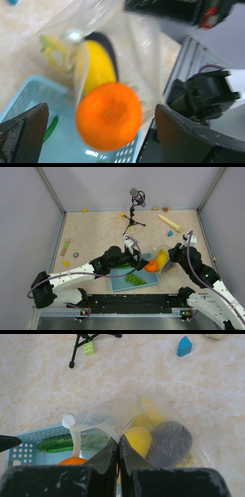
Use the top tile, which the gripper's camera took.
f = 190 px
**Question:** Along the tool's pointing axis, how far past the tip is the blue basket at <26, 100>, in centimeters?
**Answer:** 10.9 cm

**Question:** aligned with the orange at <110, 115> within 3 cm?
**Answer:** no

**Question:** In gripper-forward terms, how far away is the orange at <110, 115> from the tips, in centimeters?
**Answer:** 2.7 cm

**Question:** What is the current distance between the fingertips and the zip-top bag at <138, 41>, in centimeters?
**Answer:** 12.7 cm

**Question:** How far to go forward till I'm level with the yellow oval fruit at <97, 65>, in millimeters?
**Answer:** 118 mm

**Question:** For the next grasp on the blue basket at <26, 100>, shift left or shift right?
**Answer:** left

